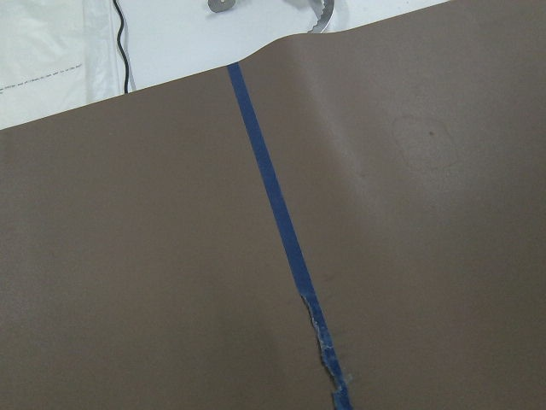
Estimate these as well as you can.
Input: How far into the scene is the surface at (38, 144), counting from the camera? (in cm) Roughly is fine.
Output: 32
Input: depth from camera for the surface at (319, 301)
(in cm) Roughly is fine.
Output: 25
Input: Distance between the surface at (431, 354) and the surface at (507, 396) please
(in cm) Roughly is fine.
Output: 4
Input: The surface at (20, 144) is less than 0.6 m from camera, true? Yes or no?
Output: yes
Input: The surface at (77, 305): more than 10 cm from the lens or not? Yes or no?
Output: yes
